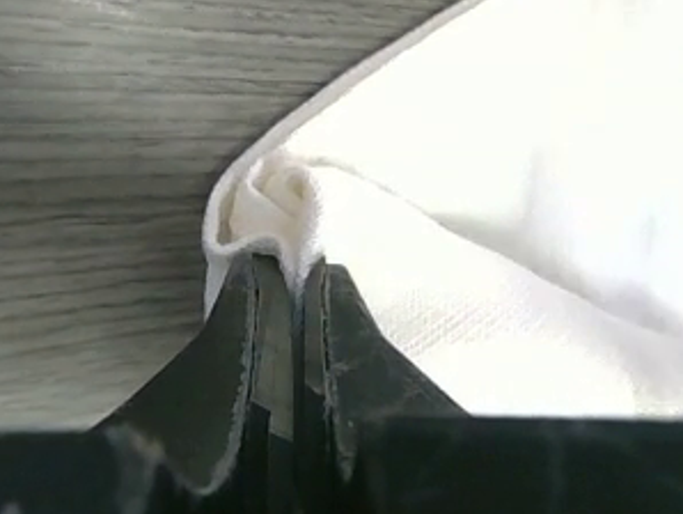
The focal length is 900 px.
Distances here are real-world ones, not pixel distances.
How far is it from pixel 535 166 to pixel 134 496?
0.584 ft

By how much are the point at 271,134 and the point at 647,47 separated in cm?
10.8

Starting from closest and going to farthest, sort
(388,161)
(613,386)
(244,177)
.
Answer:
(244,177) → (388,161) → (613,386)

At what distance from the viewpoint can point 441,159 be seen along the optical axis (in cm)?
18.1

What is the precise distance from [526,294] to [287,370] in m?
0.111

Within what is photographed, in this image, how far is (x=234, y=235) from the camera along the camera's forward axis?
152mm

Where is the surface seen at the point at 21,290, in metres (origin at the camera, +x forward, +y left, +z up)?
(0.136, 0.048, -0.005)

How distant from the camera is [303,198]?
15.4 centimetres

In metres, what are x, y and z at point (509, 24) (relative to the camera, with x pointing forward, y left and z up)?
(0.178, -0.034, 0.047)

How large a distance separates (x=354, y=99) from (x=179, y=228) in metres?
0.039

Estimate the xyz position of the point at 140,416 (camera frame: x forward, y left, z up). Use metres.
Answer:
(0.083, 0.018, -0.014)

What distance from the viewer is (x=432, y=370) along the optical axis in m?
0.177

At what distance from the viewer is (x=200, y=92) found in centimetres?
14.1

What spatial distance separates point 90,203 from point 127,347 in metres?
0.029

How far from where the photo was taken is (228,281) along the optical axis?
0.128 meters

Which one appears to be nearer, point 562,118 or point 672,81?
point 562,118

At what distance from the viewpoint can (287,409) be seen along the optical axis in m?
0.088

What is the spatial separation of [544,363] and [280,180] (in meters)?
0.080

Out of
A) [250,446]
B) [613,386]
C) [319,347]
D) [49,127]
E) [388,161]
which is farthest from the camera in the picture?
[613,386]

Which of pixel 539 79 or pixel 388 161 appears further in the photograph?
pixel 539 79

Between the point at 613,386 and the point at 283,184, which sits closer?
the point at 283,184

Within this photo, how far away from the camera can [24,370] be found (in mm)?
142

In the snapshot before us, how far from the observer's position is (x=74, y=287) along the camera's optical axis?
14.2 centimetres
